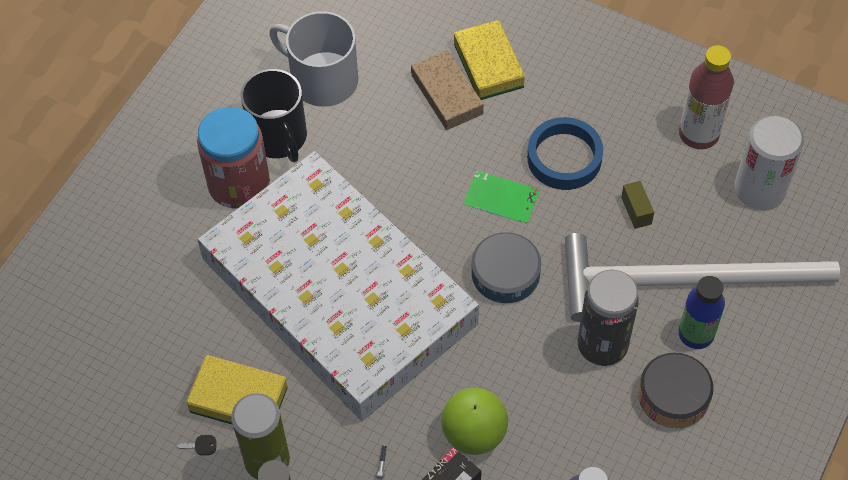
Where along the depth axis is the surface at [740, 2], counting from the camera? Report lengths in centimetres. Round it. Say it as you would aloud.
three hundred one centimetres
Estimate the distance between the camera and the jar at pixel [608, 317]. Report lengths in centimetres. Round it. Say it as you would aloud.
one hundred seventy-seven centimetres
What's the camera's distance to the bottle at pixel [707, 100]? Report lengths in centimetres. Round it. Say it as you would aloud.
one hundred ninety-four centimetres
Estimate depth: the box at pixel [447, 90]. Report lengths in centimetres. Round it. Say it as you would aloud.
two hundred six centimetres
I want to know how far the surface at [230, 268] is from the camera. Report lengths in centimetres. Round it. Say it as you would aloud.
one hundred ninety centimetres
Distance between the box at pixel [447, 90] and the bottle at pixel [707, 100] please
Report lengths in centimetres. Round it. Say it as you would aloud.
thirty-four centimetres
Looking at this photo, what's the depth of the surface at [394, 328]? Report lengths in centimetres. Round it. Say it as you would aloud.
one hundred eighty-five centimetres
